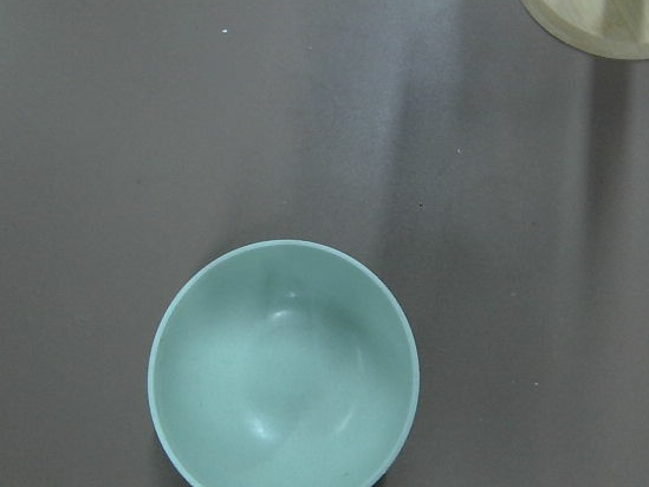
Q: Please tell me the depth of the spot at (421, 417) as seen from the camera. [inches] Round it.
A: 13
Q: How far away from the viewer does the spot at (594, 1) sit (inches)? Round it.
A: 14
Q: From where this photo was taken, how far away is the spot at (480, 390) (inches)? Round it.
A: 13
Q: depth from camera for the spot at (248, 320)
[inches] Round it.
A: 13
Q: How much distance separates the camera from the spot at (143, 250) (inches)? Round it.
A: 14
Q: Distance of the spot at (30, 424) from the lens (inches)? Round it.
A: 13
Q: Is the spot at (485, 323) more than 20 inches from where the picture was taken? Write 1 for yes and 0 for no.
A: 0
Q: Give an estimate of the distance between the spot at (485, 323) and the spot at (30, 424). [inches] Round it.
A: 11
